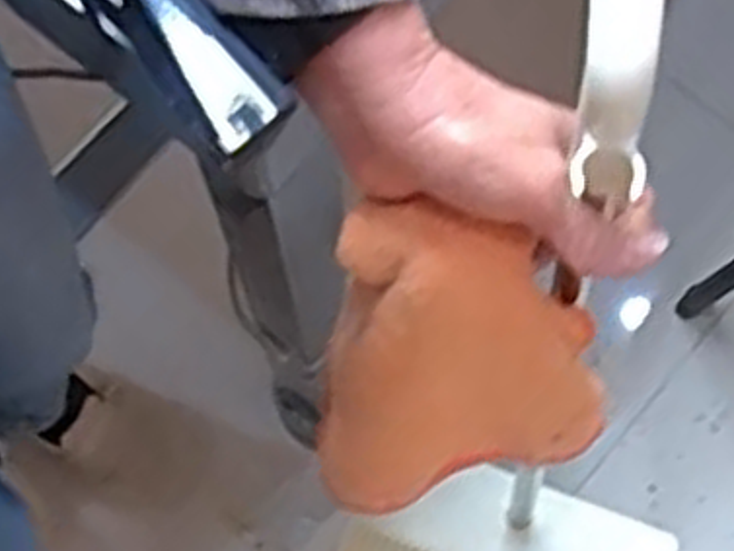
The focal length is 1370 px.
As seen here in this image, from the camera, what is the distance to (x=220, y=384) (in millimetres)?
1353

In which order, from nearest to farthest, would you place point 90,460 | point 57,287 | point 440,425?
point 440,425, point 57,287, point 90,460

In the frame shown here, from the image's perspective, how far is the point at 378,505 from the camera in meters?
0.67

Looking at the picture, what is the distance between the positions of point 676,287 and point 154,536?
0.61m

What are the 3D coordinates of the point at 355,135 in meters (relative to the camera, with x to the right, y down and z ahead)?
(-0.004, -0.051, 0.501)

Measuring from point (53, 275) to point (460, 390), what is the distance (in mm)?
355

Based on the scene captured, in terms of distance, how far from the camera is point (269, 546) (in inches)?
51.41

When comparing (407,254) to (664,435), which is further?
(664,435)

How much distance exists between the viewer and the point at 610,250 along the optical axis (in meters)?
0.51

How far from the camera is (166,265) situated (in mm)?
1375

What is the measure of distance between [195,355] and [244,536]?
0.18m

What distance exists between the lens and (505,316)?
0.55m

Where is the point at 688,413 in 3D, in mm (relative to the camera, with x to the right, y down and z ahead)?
(323, 139, 1362)

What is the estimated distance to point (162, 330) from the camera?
135.6 centimetres

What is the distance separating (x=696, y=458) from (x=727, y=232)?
268mm

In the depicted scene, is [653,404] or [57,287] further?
[653,404]

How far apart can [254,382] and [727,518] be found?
1.589ft

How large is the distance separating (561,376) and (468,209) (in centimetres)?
11.4

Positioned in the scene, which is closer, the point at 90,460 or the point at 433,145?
the point at 433,145

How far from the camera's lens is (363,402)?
623 mm

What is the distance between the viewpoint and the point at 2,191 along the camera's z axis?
2.348ft

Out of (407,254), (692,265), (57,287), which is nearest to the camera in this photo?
(407,254)

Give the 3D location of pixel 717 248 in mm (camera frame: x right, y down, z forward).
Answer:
(377, -29, 1468)
